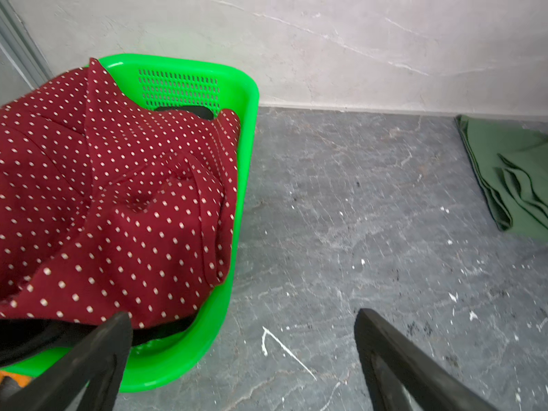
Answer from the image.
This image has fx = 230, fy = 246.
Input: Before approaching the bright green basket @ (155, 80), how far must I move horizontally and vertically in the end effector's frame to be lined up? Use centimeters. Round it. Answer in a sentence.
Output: The sideways and vertical offset from the gripper's axis to the bright green basket @ (155, 80) is 14 centimeters to the left and 8 centimeters up.
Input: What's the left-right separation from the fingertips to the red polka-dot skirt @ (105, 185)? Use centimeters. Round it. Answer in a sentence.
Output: Measured sideways from the fingers, the position of the red polka-dot skirt @ (105, 185) is 17 centimeters to the left.
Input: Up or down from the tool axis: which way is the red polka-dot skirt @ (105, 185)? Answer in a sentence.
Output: To aim directly at the red polka-dot skirt @ (105, 185), the end effector must shift, in its own frame, down.
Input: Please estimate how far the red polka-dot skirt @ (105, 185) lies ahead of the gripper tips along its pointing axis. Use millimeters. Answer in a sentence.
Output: Along where the gripper points, the separation between its tips and the red polka-dot skirt @ (105, 185) is 198 millimeters.
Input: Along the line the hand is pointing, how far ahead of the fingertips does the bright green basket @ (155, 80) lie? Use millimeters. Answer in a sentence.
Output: The approach-axis offset between the TCP and the bright green basket @ (155, 80) is 360 millimeters.
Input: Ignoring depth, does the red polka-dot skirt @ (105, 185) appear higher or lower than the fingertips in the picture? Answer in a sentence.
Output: The red polka-dot skirt @ (105, 185) is higher in the picture.
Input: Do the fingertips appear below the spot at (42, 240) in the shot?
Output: Yes.
